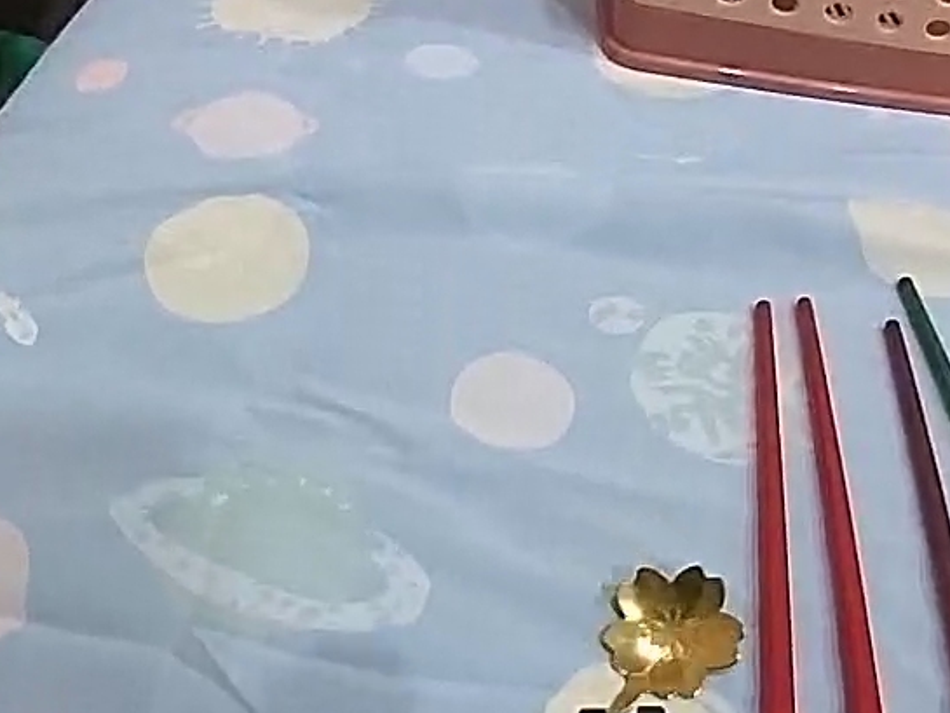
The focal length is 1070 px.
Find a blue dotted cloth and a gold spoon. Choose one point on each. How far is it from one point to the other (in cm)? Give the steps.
Blue dotted cloth: pixel (187, 550), depth: about 21.8 cm
Gold spoon: pixel (671, 637), depth: about 22.3 cm
Difference across the image: about 10.6 cm
Depth difference = 22.3 - 21.8 = 0.5 cm
Total distance = sqrt(difference across the image^2 + depth difference^2) = sqrt(10.6^2 + 0.5^2) = 10.6 cm
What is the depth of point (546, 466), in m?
0.247
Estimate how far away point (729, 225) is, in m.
0.306
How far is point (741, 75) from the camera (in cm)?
35.5
